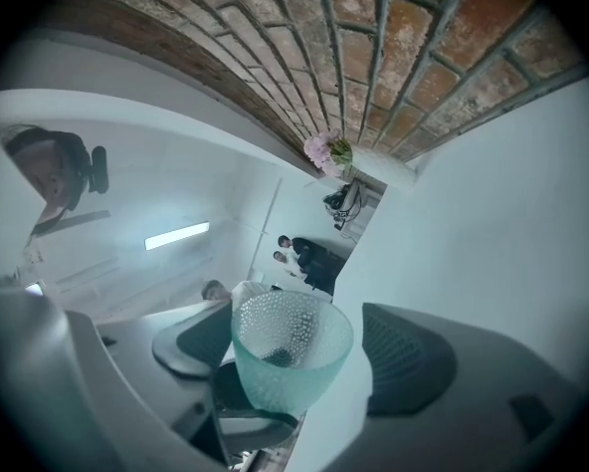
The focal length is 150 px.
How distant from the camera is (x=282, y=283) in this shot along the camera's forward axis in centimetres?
345.1

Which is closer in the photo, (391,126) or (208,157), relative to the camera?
(391,126)

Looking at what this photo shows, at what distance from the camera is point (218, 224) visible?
3.35m

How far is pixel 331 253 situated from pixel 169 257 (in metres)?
3.04

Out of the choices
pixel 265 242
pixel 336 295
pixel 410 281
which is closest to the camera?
pixel 410 281

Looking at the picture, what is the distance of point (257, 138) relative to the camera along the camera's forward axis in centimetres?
70.6

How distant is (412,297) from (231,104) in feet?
2.72

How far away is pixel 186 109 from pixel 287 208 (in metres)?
2.63

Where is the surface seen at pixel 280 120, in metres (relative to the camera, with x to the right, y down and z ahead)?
(-0.070, -0.545, 0.606)

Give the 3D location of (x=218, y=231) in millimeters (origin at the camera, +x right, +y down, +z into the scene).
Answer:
(-1931, -107, 3588)

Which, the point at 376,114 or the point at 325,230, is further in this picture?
the point at 325,230

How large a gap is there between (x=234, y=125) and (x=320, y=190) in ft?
7.46

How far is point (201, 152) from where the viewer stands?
78.82 inches

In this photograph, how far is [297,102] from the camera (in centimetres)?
36.5

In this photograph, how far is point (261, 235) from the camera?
10.721 feet

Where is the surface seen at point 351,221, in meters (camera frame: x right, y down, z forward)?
(0.651, -0.163, 1.638)

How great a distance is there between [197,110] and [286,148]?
78.9 centimetres

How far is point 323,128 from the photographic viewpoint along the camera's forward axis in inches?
20.33

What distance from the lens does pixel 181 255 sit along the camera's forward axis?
268.3 centimetres

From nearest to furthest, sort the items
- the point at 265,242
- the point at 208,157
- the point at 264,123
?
the point at 264,123 < the point at 208,157 < the point at 265,242

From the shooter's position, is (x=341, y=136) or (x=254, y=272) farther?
(x=254, y=272)

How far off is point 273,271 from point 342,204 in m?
2.35

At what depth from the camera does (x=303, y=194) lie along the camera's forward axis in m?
2.76
